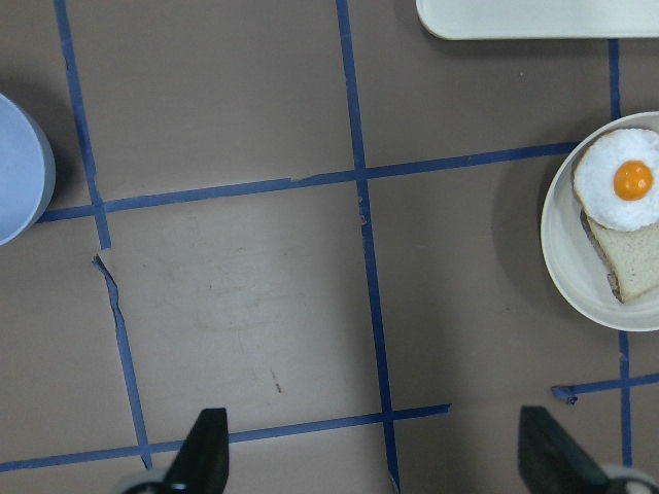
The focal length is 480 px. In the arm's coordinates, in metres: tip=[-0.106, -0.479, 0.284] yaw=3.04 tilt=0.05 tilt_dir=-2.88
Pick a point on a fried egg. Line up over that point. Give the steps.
Fried egg: at (616, 174)
Spot straight below the gripper: (333, 280)
Offset right in the picture ≈ 0.247 m
Offset up in the picture ≈ 0.094 m
Picture right, in the arm's axes = (cos(yaw), sin(yaw)) = (cos(3.04), sin(3.04)) = (-0.995, 0.101)
Picture up, in the arm's axes = (-sin(yaw), cos(yaw)) = (-0.101, -0.995)
Move = offset right · picture right + offset up · picture up = 0.247 · (-0.995, 0.101) + 0.094 · (-0.101, -0.995) = (-0.255, -0.069) m
New position = tip + move = (-0.106, -0.479) + (-0.255, -0.069) = (-0.361, -0.548) m
Distance to move = √((-0.255)² + (-0.069)²) = 0.264 m
Lined up to begin with (within 0.02 m)? 0.264 ≥ 0.02, so no
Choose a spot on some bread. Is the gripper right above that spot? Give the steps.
Bread: at (630, 252)
Spot straight below the gripper: (333, 280)
Offset right in the picture ≈ 0.272 m
Offset up in the picture ≈ 0.023 m
Picture right, in the arm's axes = (cos(yaw), sin(yaw)) = (cos(3.04), sin(3.04)) = (-0.995, 0.101)
Picture up, in the arm's axes = (-sin(yaw), cos(yaw)) = (-0.101, -0.995)
Move = offset right · picture right + offset up · picture up = 0.272 · (-0.995, 0.101) + 0.023 · (-0.101, -0.995) = (-0.273, 0.005) m
New position = tip + move = (-0.106, -0.479) + (-0.273, 0.005) = (-0.379, -0.474) m
Distance to move = √((-0.273)² + 0.005²) = 0.273 m
Lined up (within 0.02 m)? 0.273 ≥ 0.02, so no
